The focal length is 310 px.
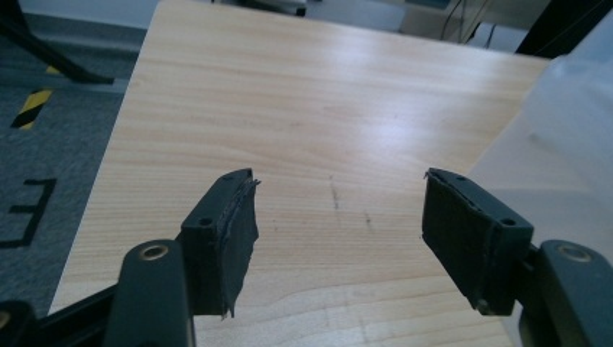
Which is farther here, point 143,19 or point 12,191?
point 143,19

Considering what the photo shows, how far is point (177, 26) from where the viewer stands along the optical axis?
31.7cm

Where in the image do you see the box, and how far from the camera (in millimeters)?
[571,122], 152 millimeters

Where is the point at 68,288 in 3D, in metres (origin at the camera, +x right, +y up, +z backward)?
(-0.113, -0.054, -0.147)

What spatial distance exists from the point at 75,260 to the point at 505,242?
0.183m

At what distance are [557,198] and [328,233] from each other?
0.124 meters

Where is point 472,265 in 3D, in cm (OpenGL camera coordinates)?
(4.1, -2.3, -7.8)

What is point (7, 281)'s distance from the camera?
0.647 metres

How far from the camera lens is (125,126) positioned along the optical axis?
0.716 ft

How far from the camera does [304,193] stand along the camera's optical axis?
0.217 metres

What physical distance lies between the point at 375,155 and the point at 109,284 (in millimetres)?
200

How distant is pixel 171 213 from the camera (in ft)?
0.605

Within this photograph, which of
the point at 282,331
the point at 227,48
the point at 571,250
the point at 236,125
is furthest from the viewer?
the point at 227,48

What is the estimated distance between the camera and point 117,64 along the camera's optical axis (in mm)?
1186

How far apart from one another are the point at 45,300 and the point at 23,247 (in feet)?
0.470

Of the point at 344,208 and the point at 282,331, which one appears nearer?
the point at 282,331

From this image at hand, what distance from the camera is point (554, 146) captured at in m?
0.160

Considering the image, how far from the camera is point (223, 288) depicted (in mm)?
72
